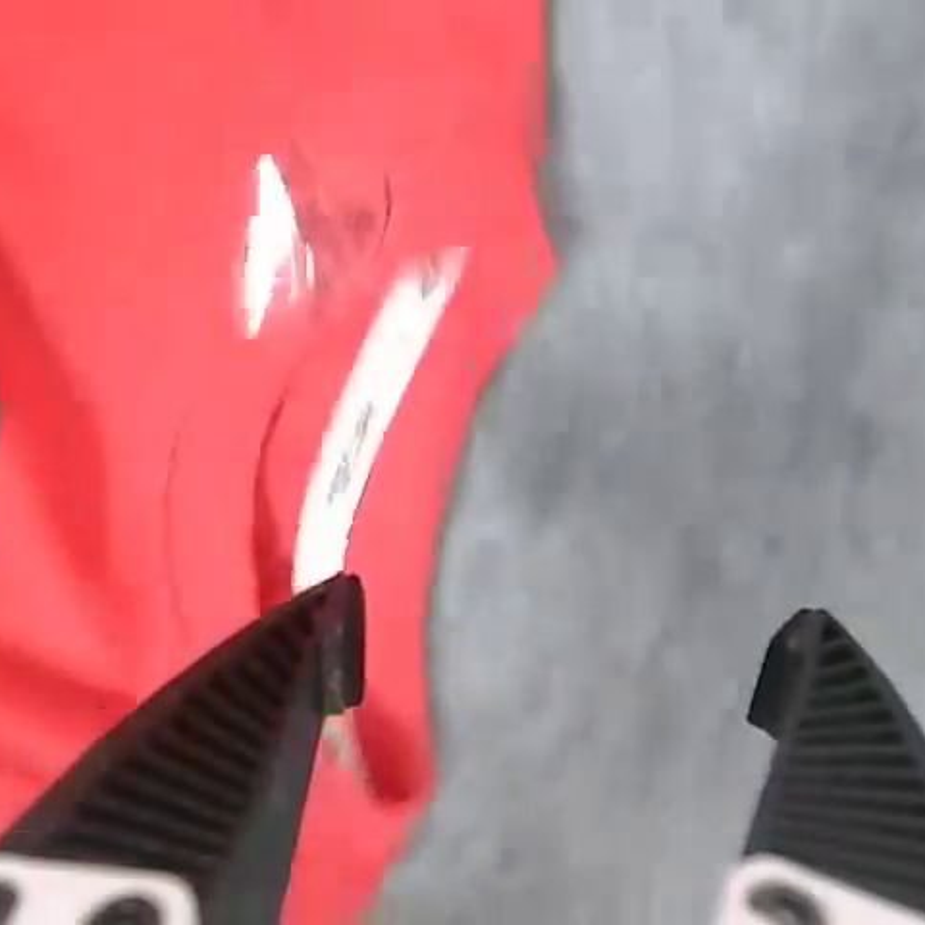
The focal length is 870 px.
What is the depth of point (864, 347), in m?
0.19
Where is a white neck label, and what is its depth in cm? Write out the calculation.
Location: (367, 415)
Edge pixels: (338, 402), (390, 423)
Size in the image = sqrt((390 - 338)^2 + (423 - 402)^2) = 56 px
Actual size: about 1.2 cm
Depth = focal length * actual size / size in the image = 870 * 1.2 / 56 = 18.6 cm
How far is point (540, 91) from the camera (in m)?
0.17
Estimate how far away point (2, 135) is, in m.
0.17
